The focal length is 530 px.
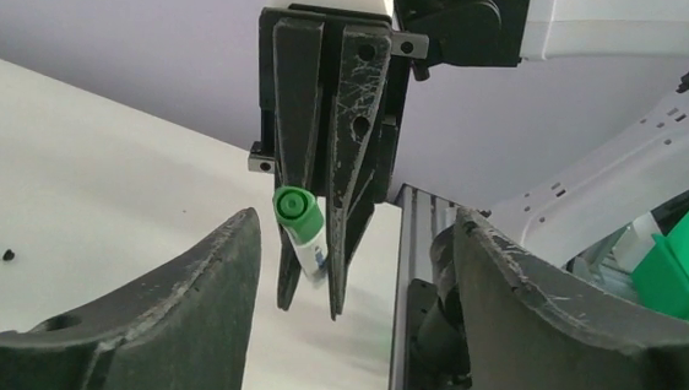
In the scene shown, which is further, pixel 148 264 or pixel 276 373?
pixel 148 264

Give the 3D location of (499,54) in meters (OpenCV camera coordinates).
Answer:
(0.095, -0.085, 0.311)

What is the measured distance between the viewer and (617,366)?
0.054 m

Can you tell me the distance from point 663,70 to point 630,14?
1.392 ft

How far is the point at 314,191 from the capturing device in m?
0.234

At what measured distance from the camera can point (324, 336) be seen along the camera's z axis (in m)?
0.505

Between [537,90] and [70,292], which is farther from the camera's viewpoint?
[537,90]

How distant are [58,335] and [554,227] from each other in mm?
400

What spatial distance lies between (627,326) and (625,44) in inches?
12.37

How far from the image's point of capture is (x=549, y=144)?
73.2 centimetres

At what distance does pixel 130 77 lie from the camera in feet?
2.455

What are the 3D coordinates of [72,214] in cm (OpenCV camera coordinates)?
(-26.4, 1.8, 52.2)

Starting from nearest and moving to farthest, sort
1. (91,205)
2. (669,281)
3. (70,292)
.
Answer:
1. (70,292)
2. (91,205)
3. (669,281)

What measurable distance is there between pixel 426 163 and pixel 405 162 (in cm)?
3.1

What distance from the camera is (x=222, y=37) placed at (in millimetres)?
704

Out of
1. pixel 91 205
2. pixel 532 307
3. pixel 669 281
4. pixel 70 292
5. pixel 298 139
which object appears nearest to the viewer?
pixel 532 307

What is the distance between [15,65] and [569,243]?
0.713 m

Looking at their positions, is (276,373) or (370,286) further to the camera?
(370,286)

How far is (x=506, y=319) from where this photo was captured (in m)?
0.095

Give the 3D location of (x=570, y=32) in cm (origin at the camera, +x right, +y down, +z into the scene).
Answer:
(14.0, -10.0, 31.3)

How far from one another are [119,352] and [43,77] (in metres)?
0.758

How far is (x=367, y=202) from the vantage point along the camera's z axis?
0.276 m

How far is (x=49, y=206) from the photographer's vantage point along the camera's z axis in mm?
520
